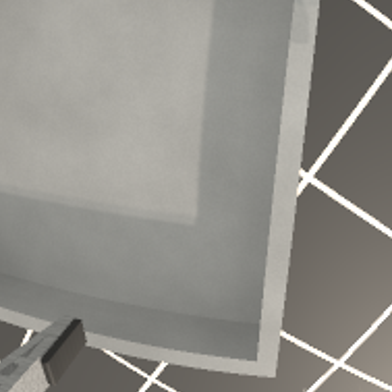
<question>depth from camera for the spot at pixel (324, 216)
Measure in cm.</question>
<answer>14.6 cm.</answer>
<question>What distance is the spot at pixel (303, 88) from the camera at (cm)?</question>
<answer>11.0 cm.</answer>
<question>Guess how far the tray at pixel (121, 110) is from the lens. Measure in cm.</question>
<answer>14.7 cm.</answer>
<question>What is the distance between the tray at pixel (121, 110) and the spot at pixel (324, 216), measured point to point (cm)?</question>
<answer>7.9 cm.</answer>
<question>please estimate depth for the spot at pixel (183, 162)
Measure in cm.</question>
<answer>14.8 cm.</answer>
